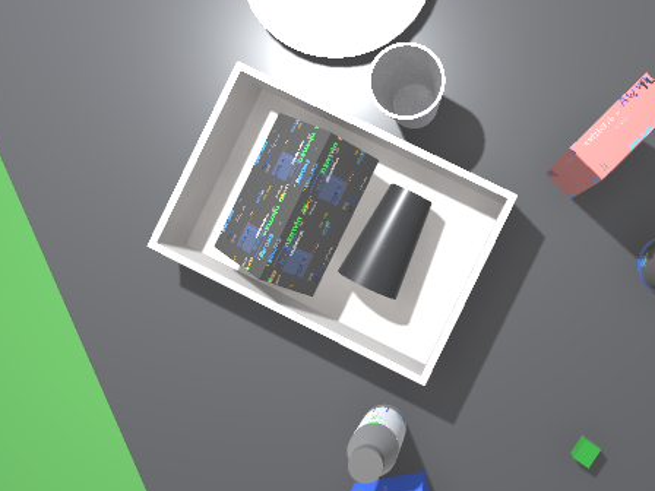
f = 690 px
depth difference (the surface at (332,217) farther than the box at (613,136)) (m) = 0.137
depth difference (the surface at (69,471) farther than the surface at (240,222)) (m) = 0.868
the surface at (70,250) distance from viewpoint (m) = 0.799
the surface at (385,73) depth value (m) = 0.669
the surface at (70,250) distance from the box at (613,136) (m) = 0.579
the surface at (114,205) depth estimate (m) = 0.790
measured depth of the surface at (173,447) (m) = 0.772
